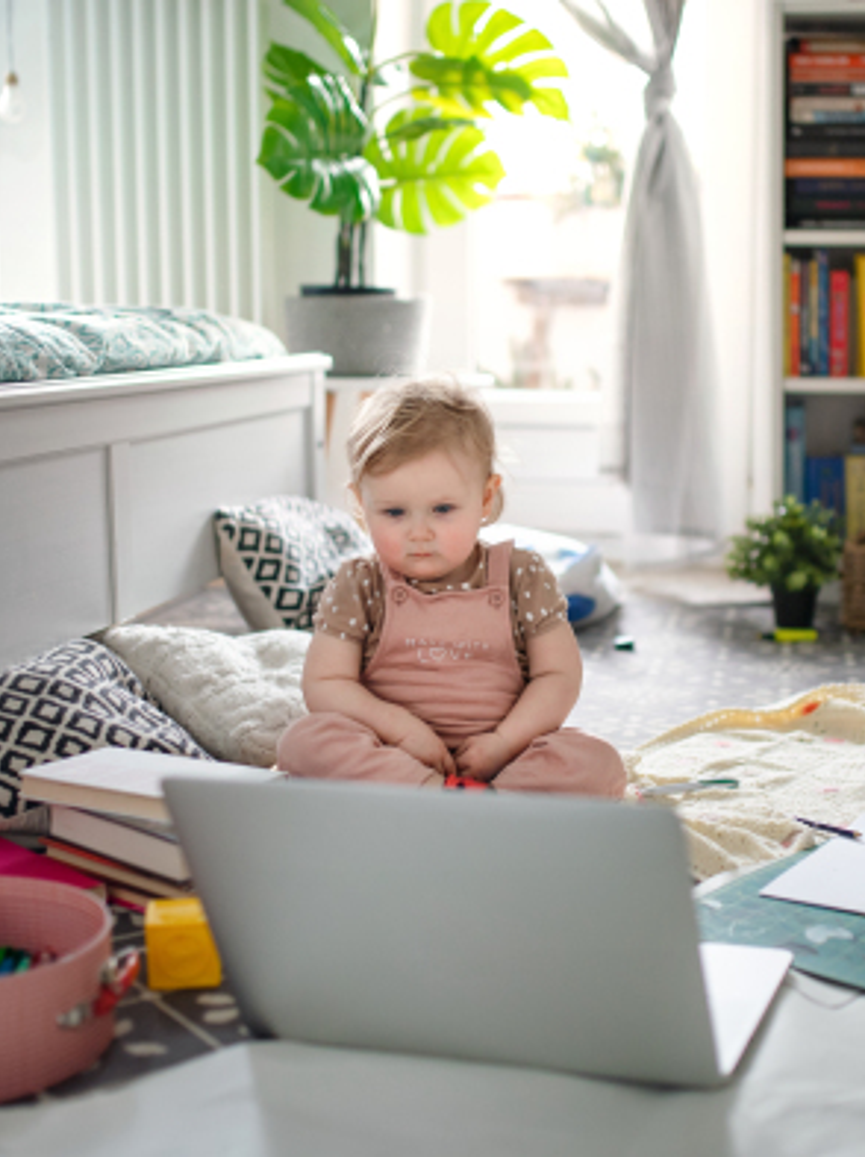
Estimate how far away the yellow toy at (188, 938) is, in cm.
119.4
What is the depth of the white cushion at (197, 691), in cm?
181.1
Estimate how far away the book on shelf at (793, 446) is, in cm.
319.1
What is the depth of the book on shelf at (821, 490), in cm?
319.3
